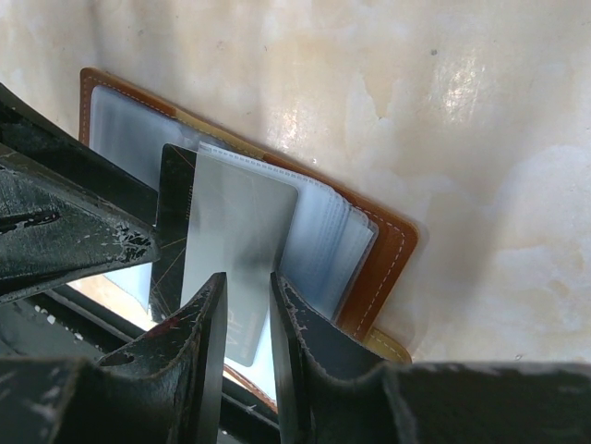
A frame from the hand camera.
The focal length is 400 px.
Find the distance between the spot at pixel (117, 154) and the camera.
Answer: Close to 0.170 m.
What's nearer the camera in this picture, the spot at pixel (207, 404) or the spot at pixel (114, 276)?
Answer: That's the spot at pixel (207, 404).
Depth of the spot at pixel (560, 88) from the viewer?
Answer: Depth: 0.098 m.
